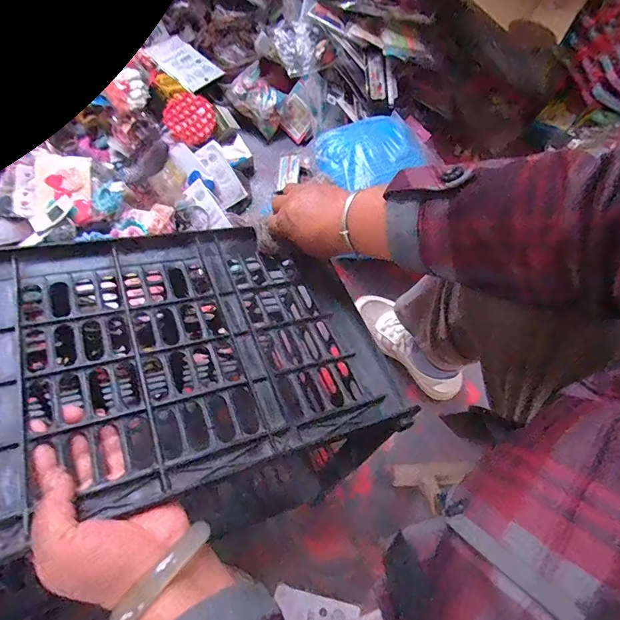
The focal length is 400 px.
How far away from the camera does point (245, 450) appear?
333 millimetres

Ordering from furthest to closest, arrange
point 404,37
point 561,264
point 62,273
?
point 404,37 > point 62,273 > point 561,264

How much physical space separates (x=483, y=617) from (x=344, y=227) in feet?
0.972

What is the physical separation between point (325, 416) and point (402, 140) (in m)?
0.542

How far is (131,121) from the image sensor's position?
841 mm

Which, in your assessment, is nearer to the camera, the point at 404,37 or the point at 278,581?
the point at 278,581

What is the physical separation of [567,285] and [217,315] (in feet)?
0.989

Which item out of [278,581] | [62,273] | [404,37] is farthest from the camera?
[404,37]

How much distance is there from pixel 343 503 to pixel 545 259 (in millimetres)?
590

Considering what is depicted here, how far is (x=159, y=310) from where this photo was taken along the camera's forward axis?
0.399 m

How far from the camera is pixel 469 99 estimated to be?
0.997m

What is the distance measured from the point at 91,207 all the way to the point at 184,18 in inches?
21.13

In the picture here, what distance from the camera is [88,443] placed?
313 millimetres

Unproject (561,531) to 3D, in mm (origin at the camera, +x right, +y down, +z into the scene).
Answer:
(118, 104, 190)

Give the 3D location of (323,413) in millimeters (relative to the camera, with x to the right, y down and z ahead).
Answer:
(13, 95, 372)

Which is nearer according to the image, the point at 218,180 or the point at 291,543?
the point at 291,543

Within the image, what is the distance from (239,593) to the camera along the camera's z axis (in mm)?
263

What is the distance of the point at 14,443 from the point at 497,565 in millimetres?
323

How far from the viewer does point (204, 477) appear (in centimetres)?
31.3

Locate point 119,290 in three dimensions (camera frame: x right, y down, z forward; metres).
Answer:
(-0.191, -0.020, 0.406)

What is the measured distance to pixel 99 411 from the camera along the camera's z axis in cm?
32.5

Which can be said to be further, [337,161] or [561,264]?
[337,161]

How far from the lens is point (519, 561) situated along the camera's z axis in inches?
7.71
